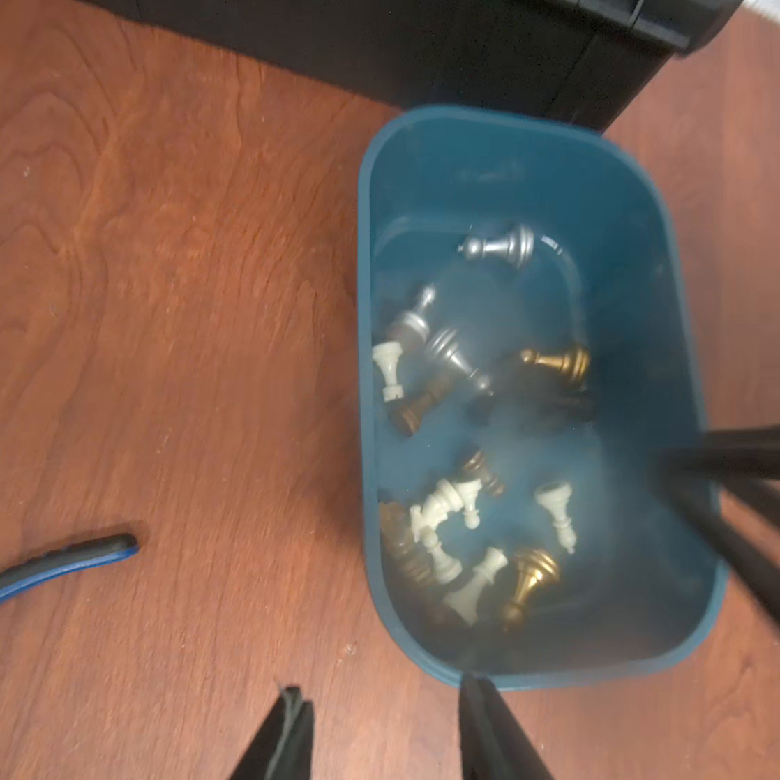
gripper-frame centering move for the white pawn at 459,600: 3.3 centimeters to the right and 8.9 centimeters down.
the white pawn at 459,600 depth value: 23.2 centimeters.
